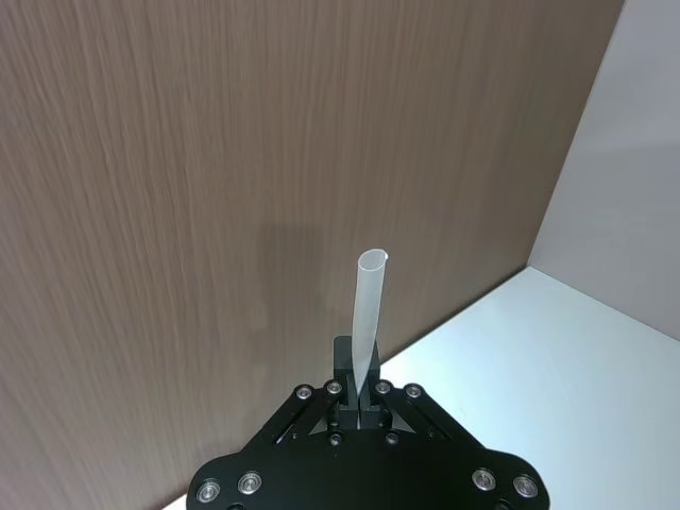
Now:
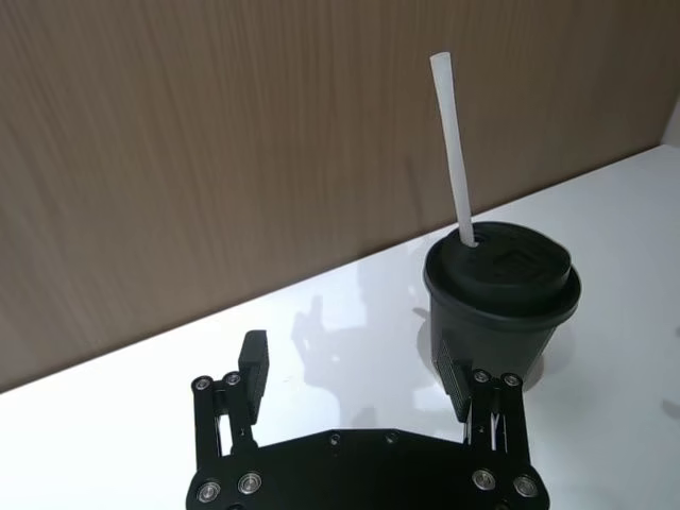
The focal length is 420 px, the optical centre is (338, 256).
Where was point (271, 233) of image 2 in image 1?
[171, 459]
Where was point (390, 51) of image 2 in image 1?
[286, 281]
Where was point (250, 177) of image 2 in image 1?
[143, 426]
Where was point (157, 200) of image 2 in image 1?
[31, 486]
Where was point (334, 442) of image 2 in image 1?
on the gripper
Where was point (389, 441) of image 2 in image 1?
on the gripper
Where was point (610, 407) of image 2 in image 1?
out of view
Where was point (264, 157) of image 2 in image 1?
[158, 405]
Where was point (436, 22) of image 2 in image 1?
[329, 247]
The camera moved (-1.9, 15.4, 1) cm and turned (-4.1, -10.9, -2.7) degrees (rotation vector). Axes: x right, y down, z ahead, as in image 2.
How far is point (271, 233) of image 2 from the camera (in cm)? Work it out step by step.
Same point in image 1: (171, 459)
Lens distortion: small
Without the rotation = (171, 459) rotated by (4.1, 10.9, 2.7) degrees = (254, 408)
Disparity in y = 408 - 233 = 175 px
Pixels from centre = 408 - 256 = 152 px
Depth = (focal length * move down - pixels from centre * move ahead) / disparity = (420 * 15.4 - 152 * 1) / 175 = (6468 - 152) / 175 = 6316 / 175 = 36.1 cm
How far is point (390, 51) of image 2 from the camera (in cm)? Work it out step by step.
Same point in image 1: (286, 281)
Lens distortion: small
Without the rotation = (286, 281) rotated by (4.1, 10.9, 2.7) degrees = (366, 250)
Disparity in y = 250 - 51 = 199 px
Pixels from centre = 250 - 256 = -6 px
Depth = (focal length * move down - pixels from centre * move ahead) / disparity = (420 * 15.4 - (-6) * 1) / 199 = (6468 - (-6)) / 199 = 6474 / 199 = 32.5 cm
